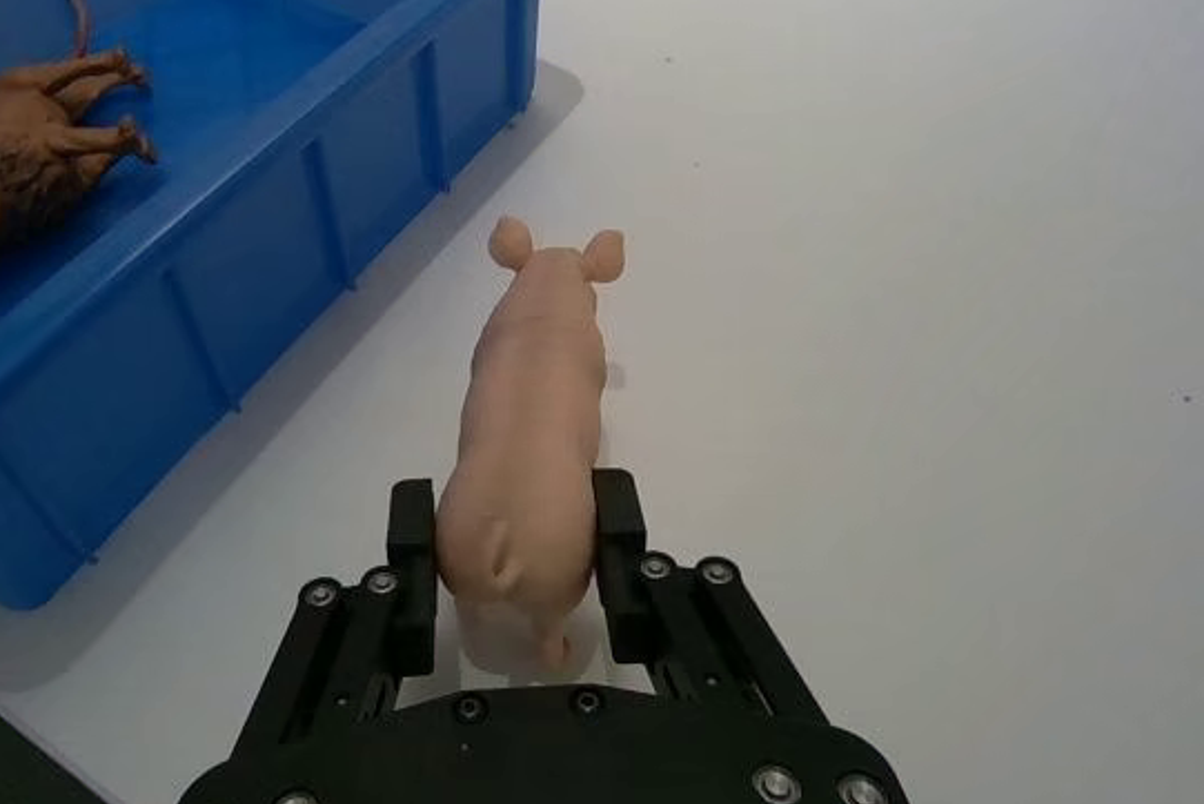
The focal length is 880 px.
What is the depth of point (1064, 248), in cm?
25.7
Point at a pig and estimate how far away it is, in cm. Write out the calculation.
Position in the image: (519, 504)
Edge pixels: (462, 437), (597, 450)
Span in pixels = sqrt((597 - 462)**2 + (450 - 437)**2) = 136 px
Physical span ~ 2.6 cm
Distance = focal length * physical span / span in pixels = 880 * 2.6 / 136 = 16.8 cm
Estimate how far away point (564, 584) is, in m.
0.153
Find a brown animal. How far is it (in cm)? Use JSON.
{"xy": [5, 179], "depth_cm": 23.4}
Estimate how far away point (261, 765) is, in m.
0.101
